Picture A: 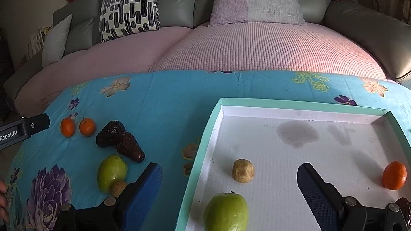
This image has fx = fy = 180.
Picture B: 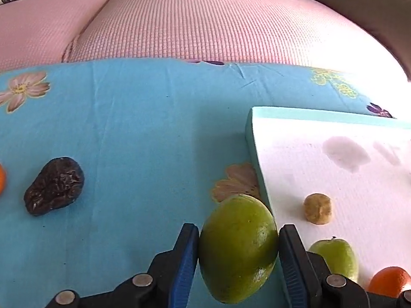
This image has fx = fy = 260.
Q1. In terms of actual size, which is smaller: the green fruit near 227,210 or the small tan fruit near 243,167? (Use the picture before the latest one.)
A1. the small tan fruit

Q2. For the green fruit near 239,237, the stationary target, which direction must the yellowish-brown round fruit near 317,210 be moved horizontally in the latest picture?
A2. left

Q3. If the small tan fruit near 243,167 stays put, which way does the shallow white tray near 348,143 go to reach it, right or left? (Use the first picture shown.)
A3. left

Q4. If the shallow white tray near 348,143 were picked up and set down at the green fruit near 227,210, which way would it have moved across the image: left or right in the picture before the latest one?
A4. left

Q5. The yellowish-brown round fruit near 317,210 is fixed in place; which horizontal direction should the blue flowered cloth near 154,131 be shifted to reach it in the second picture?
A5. right

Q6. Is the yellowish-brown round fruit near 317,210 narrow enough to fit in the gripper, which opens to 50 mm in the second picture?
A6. yep

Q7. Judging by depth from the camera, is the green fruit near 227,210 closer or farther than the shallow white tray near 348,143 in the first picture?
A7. closer

